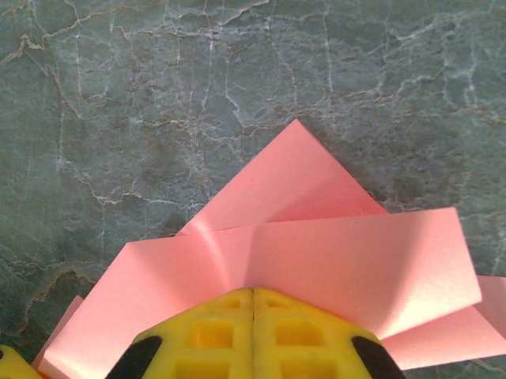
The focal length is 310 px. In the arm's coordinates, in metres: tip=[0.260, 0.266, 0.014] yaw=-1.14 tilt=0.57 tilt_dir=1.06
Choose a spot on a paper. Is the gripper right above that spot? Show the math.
Paper: at (294, 181)
Spot straight below the gripper: (258, 302)
Gap right in the picture ~ 0.012 m
Gap up in the picture ~ 0.036 m
Picture right, in the arm's axes = (cos(yaw), sin(yaw)) = (cos(-1.14), sin(-1.14)) = (0.418, -0.909)
Picture up, in the arm's axes = (-sin(yaw), cos(yaw)) = (0.909, 0.418)
Move = gap right * picture right + gap up * picture up = 0.012 * (0.418, -0.909) + 0.036 * (0.909, 0.418) = (0.038, 0.004) m
Goal = tip + move = (0.260, 0.266) + (0.038, 0.004) = (0.298, 0.270) m
Distance to move = sqrt(0.038**2 + 0.004**2) = 0.038 m
Lined up (within 0.02 m)? 0.038 >= 0.02, so no
